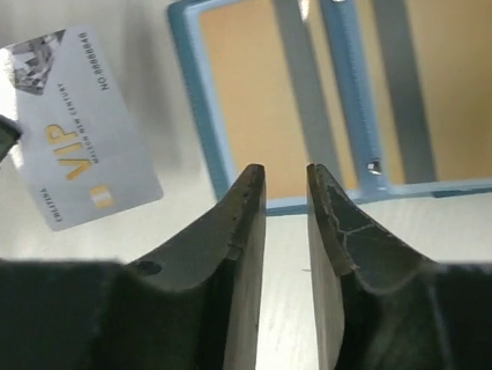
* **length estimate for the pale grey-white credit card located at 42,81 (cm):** 8.1
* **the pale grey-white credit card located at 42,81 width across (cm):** 5.3
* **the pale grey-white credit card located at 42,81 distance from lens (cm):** 19.9
